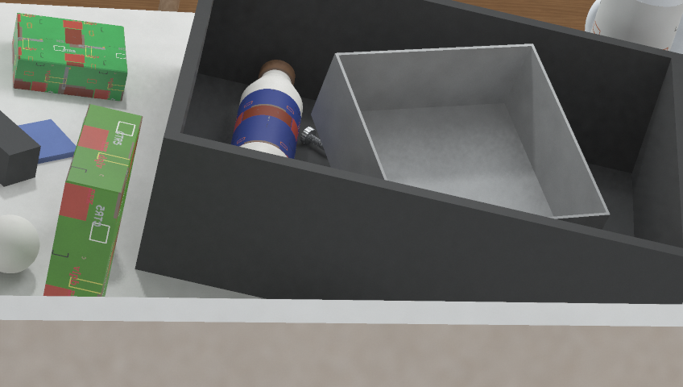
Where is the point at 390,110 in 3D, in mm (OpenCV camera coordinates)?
(40, -67, 2078)

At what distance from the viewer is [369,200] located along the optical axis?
186.5cm

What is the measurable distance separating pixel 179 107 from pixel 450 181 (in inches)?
10.48

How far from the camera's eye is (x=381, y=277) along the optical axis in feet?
6.240

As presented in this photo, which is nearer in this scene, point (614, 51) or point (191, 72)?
point (191, 72)

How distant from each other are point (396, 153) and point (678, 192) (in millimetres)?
237

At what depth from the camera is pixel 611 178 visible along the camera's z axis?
2.163 metres

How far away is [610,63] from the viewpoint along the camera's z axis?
6.954ft

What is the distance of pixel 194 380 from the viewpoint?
1357mm

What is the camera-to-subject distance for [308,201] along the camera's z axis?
1870mm

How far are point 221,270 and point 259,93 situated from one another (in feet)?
0.666

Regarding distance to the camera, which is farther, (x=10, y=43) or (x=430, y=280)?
(x=10, y=43)

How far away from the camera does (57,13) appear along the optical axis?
2.190 m

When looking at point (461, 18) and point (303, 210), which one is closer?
point (303, 210)

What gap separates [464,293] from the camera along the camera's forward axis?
1.904m

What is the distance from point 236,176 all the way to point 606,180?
42.1cm

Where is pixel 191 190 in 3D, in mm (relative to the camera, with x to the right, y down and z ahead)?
(-110, -2, 1873)
